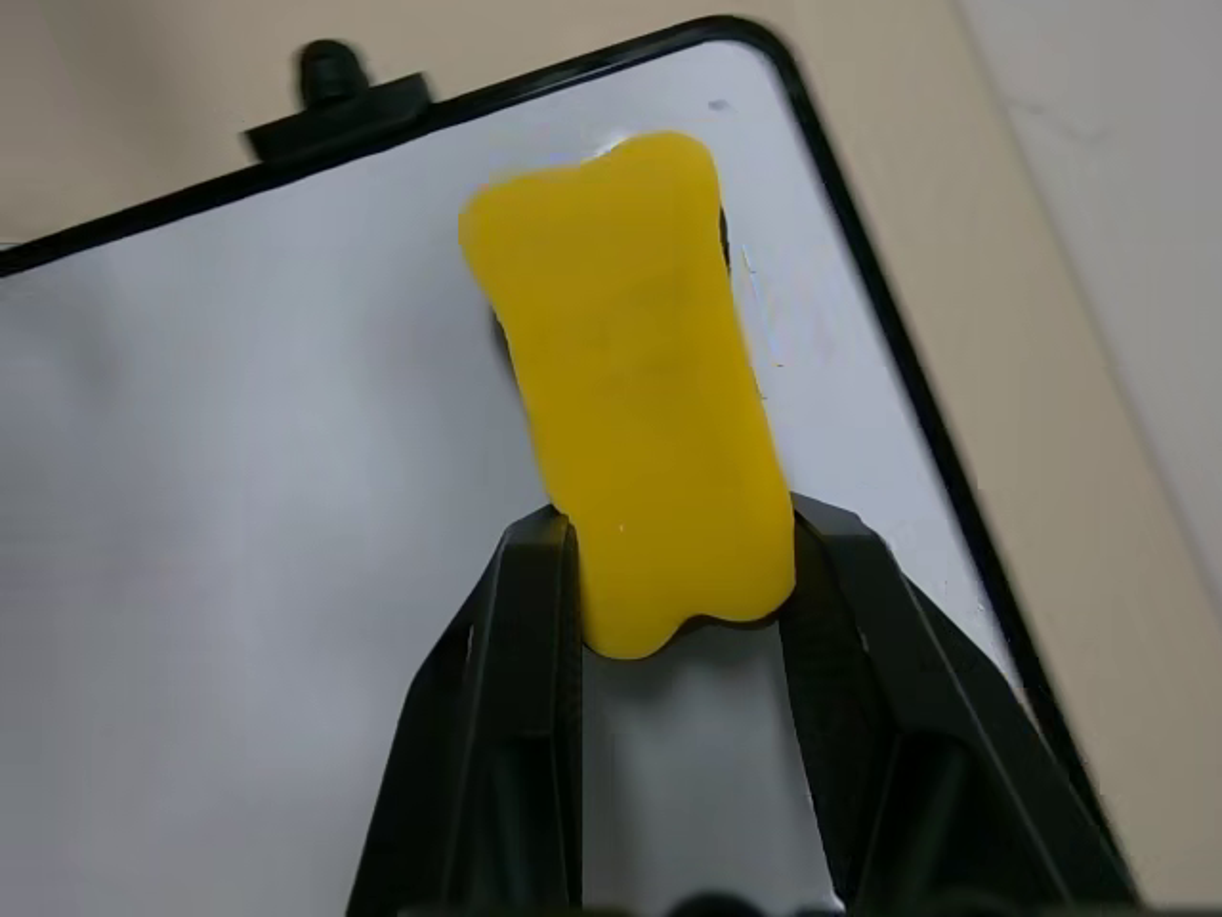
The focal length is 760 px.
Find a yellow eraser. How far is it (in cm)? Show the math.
Pixel: (596, 262)
Edge pixels: (575, 167), (718, 618)
Size in pixels = sqrt((718 - 575)^2 + (618 - 167)^2) = 473 px
Real size: about 5.9 cm
Depth = focal length * real size / size in pixels = 760 * 5.9 / 473 = 9.5 cm
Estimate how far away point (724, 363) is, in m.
0.092
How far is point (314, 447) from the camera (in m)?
0.120
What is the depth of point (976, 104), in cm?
13.4
